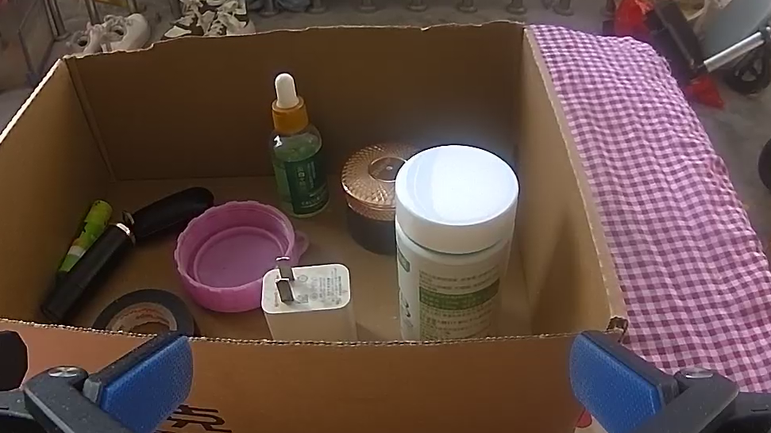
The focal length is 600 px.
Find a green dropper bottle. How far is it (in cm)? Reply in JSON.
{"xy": [297, 150], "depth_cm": 34.4}
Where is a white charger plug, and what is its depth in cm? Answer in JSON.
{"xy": [309, 301], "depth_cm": 26.9}
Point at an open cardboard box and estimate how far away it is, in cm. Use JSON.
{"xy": [388, 392], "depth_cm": 20.1}
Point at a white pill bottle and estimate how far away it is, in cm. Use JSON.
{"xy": [456, 241], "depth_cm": 22.7}
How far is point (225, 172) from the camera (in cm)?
40.1
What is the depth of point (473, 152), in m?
0.25
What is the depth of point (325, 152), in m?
0.39
